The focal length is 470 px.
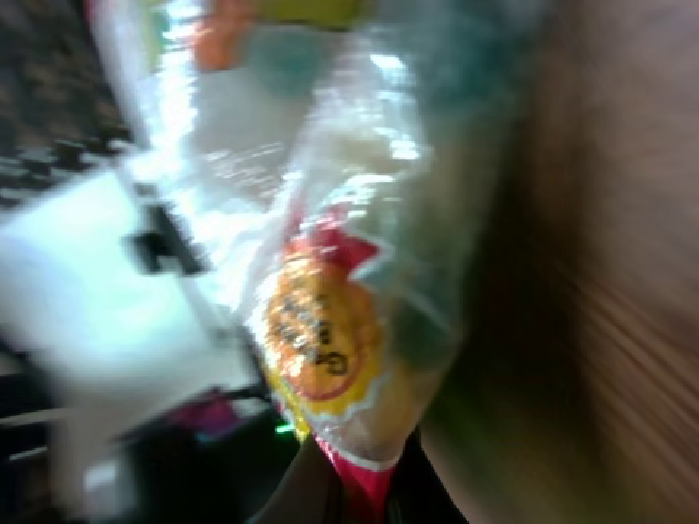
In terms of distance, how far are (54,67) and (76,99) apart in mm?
21

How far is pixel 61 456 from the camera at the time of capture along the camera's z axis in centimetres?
25.7

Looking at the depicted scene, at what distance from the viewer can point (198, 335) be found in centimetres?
283.1

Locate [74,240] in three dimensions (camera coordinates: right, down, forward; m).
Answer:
(-1.418, -0.110, 2.479)

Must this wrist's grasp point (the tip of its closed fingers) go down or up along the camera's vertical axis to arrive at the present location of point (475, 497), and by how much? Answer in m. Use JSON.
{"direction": "down", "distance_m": 0.034}

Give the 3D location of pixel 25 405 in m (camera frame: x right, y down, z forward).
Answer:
(-0.158, 0.070, 0.235)

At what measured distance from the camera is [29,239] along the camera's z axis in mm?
2426

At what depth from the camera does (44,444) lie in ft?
0.834

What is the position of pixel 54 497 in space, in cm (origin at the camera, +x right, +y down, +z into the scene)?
(-14.7, 11.8, 24.0)

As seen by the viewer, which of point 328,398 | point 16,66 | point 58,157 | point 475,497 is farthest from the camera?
point 58,157

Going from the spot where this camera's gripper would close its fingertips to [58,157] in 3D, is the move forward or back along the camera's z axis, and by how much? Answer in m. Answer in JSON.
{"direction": "forward", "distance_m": 0.210}

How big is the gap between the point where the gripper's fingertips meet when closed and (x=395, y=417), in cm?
3.0

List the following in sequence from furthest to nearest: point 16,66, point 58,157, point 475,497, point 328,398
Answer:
point 58,157 → point 16,66 → point 475,497 → point 328,398

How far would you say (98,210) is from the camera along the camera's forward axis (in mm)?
2451

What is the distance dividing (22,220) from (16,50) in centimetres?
257.7

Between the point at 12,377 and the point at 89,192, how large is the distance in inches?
98.63

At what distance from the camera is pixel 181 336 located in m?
2.808

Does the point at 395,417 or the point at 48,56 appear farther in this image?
the point at 48,56

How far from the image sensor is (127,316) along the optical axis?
8.851ft

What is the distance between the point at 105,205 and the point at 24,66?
2.442 m

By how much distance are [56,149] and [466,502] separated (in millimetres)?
307

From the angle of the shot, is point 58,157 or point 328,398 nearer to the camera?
point 328,398

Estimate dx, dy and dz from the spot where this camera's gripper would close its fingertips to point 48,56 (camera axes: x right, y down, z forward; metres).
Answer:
(-0.171, -0.149, 0.171)

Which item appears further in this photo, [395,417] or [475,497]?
[475,497]

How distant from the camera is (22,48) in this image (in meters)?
0.258

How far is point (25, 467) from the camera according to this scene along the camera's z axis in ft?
0.797
